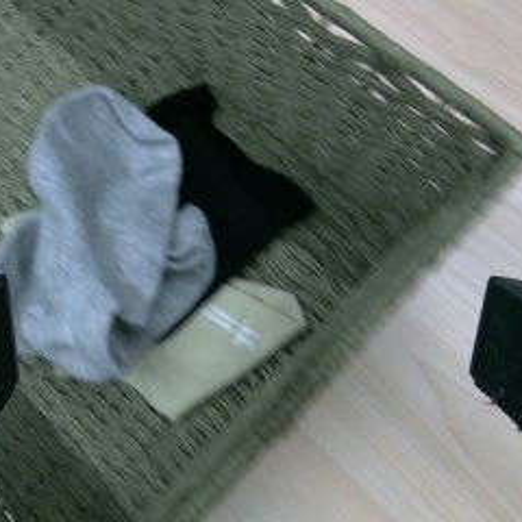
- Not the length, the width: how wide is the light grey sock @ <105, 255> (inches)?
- 3.5 inches
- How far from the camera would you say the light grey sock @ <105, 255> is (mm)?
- 206 millimetres
